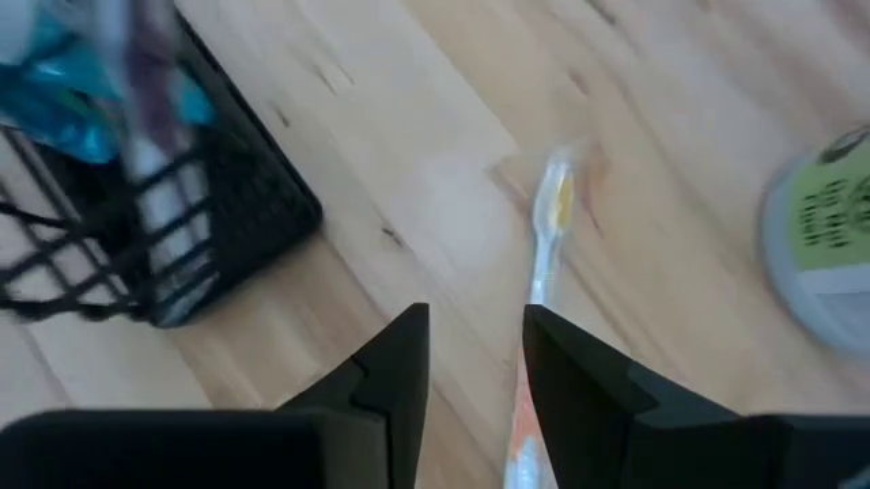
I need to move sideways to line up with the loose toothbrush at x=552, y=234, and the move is 4.3 cm right.
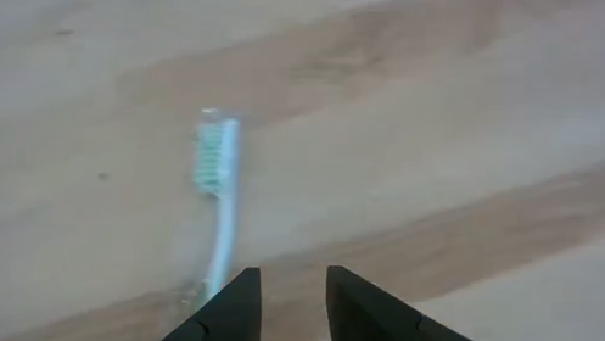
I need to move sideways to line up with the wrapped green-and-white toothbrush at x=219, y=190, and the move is 2.7 cm left.
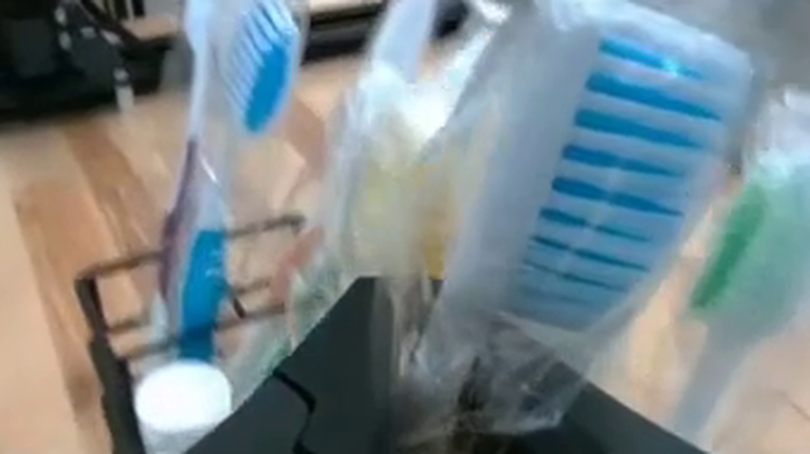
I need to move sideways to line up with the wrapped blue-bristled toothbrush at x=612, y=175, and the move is 1.4 cm right.
